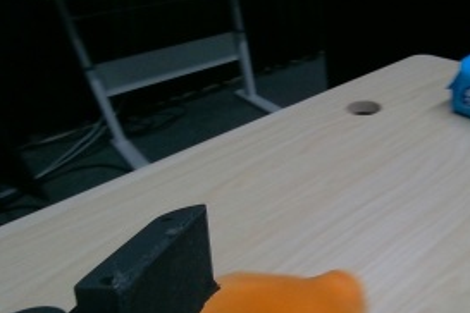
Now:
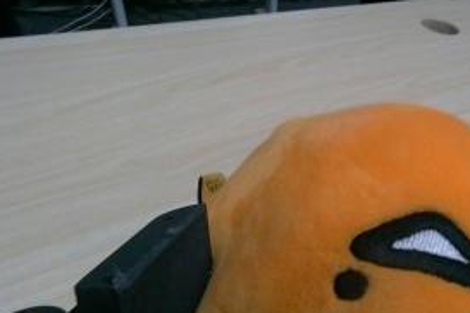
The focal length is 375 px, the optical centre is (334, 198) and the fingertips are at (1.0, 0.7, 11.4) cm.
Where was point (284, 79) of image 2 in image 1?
[222, 206]
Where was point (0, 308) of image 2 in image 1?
out of view
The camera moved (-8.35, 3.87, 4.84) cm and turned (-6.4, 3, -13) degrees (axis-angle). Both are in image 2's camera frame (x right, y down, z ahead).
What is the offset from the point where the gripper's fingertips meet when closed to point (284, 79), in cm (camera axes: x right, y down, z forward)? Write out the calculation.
Same point in image 1: (222, 206)
Lens distortion: small
Corrected for the turn = (222, 206) rotated by (6.4, -3, 13) degrees = (205, 136)
Disparity in x = 205 − 284 = -79 px
Pixels from centre = 205 − 334 = -129 px
Depth = (focal length × move right − pixels from centre × move ahead) / disparity = (375 × (-8.35) − (-129) × 4.84) / (-79) = (-3131.25 − (-624.36)) / (-79) = -2506.89 / (-79) = 31.7 cm
Right of the camera = (x − centre x) × depth / focal length = (284 − 334) × 31.7 / 375 = -4.2 cm
Down from the camera = (y − centre y) × depth / focal length = (79 − 198) × 31.7 / 375 = -10.1 cm
From the fingertips = (right, down, depth) − fingertips = (-4.2, -10.1, 31.7) − (1.0, 0.7, 11.4) = (-5.2, -10.8, 20.3) cm
Between the fingers? no
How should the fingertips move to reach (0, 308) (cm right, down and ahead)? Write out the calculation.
Same point in image 1: out of view, so can't triangulate
Depth ≈ 14.9 cm
Right of the camera = (x − centre x) × depth / focal length = (0 − 334) × 14.9 / 375 = -13.3 cm
Down from the camera = (y − centre y) × depth / focal length = (308 − 198) × 14.9 / 375 = 4.4 cm
From the fingertips = (right, down, depth) − fingertips = (-13.3, 4.4, 14.9) − (1.0, 0.7, 11.4) = (-14.3, 3.7, 3.5) cm
Between the fingers? no
